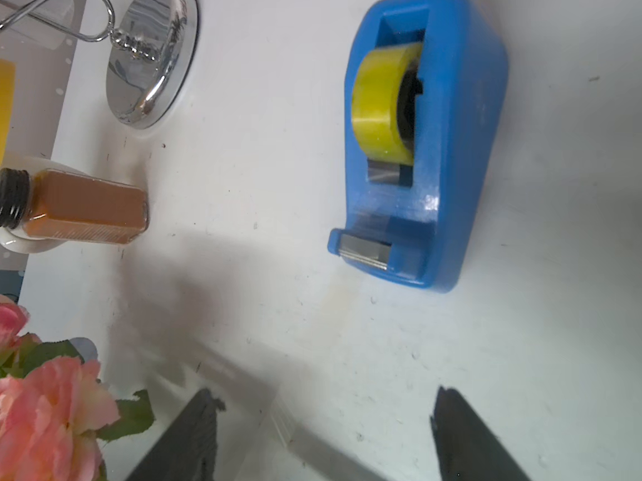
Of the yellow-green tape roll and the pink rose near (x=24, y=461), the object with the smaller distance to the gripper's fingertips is the yellow-green tape roll.
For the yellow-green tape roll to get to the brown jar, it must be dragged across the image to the left.
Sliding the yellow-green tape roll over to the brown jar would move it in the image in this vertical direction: down.
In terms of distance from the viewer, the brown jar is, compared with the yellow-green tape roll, farther.
